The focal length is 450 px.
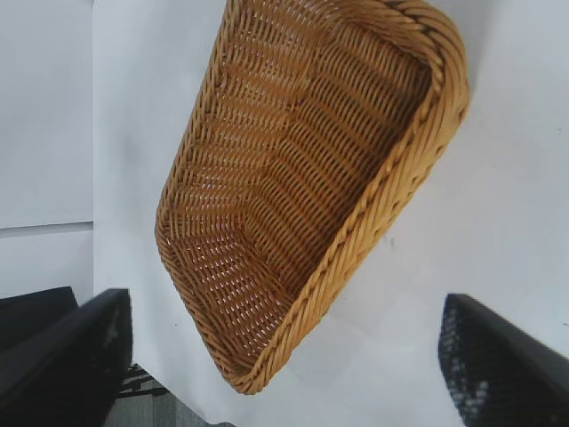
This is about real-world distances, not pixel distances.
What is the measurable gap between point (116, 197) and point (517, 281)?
1.696ft

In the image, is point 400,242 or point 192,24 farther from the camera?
point 192,24

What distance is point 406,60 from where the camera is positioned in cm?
30.0

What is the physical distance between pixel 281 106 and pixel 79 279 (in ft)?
1.762

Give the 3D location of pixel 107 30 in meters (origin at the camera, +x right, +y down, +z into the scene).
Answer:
(-0.251, -0.241, 0.641)

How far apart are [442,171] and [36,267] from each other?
641mm

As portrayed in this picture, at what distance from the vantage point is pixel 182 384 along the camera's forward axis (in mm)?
507

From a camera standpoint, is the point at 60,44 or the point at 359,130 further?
the point at 60,44

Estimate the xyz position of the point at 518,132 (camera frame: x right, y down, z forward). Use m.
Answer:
(0.128, -0.040, 0.255)

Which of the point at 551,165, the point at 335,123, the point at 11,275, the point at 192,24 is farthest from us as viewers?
the point at 11,275

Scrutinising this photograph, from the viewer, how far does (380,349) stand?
1.049ft

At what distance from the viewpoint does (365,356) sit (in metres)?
0.329

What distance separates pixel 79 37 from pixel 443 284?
0.625m

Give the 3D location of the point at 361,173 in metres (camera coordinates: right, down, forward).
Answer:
(0.053, -0.021, 0.325)

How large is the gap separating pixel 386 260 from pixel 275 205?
0.115m

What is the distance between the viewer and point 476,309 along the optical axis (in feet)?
0.354

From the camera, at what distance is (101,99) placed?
2.140 feet

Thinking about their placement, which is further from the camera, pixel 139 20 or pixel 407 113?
pixel 139 20

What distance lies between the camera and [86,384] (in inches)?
3.77

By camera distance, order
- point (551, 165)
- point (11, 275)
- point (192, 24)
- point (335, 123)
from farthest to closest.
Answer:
1. point (11, 275)
2. point (192, 24)
3. point (335, 123)
4. point (551, 165)

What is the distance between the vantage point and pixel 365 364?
32.9 cm

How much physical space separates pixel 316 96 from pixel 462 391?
0.277 meters

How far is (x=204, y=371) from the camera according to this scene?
0.478 metres
